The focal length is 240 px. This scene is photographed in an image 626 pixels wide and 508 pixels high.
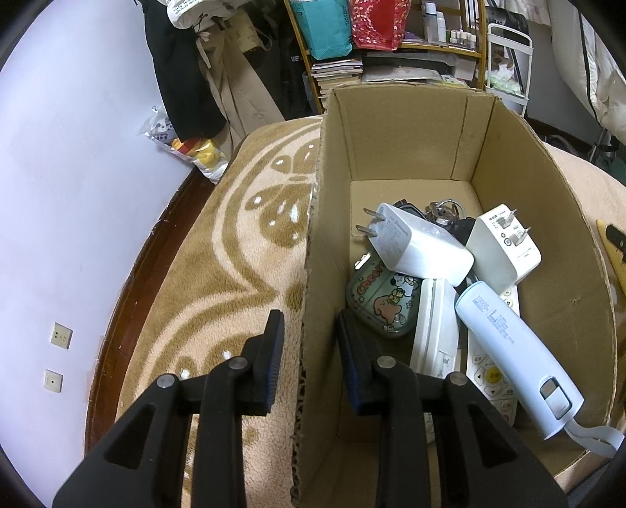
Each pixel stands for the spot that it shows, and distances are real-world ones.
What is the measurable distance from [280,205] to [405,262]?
0.579ft

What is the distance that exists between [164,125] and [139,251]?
523 millimetres

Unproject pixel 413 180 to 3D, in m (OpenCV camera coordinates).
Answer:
(0.104, -0.075, 0.218)

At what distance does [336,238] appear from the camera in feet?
0.432

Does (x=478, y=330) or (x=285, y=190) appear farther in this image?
(x=285, y=190)

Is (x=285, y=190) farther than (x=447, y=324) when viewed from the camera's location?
Yes

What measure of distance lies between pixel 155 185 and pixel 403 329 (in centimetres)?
104.8

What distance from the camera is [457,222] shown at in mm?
161

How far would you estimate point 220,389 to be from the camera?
61 millimetres

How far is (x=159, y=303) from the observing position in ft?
0.811

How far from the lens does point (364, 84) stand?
0.467 feet

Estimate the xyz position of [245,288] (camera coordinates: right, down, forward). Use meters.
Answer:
(-0.061, 0.032, 0.225)

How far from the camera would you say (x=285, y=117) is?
0.867 meters

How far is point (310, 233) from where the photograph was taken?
88 millimetres

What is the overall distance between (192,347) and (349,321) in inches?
7.08

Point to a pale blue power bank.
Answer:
(513,352)

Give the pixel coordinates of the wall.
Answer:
[59, 195]

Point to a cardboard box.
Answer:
(509, 164)

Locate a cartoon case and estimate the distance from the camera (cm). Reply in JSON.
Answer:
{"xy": [384, 301], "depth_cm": 14.8}

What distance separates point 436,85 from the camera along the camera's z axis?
0.424ft

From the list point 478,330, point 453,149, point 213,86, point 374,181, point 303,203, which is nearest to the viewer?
point 478,330
